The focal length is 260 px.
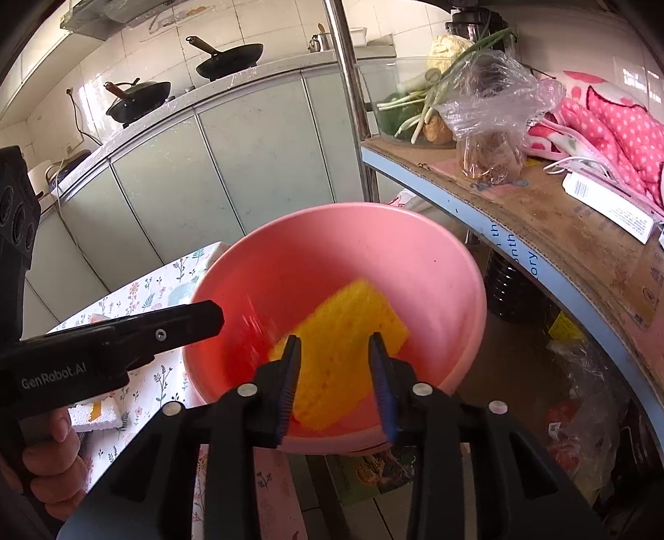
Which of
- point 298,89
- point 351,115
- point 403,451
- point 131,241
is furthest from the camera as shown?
point 131,241

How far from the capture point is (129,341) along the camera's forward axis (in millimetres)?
75

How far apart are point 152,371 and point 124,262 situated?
1.025 m

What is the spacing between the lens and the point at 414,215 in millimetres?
218

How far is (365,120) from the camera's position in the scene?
1.500 ft

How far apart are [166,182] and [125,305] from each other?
27.89 inches

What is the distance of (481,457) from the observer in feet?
0.171

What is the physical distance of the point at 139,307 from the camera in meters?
0.275

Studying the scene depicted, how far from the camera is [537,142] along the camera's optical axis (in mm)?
270

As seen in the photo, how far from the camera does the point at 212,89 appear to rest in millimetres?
650

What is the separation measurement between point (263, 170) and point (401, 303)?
0.813 m

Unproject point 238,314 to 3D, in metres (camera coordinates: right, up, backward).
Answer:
(-0.091, -0.043, -0.237)

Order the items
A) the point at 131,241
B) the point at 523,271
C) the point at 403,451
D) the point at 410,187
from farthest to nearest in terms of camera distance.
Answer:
1. the point at 131,241
2. the point at 410,187
3. the point at 403,451
4. the point at 523,271

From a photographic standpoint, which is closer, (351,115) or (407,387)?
(407,387)

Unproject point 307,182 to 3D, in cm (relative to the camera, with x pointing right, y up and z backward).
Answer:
(-9.6, 34.7, -98.0)

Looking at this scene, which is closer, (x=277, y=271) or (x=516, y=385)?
(x=277, y=271)

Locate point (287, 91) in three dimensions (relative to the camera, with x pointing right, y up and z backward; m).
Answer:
(-0.159, 0.630, -0.745)

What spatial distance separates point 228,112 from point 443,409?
0.971 meters

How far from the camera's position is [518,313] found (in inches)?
19.14

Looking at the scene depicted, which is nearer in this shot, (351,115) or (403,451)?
(403,451)

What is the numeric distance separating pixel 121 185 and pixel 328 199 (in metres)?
0.868

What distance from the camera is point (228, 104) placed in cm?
70.9

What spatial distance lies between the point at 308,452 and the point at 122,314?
0.336 meters
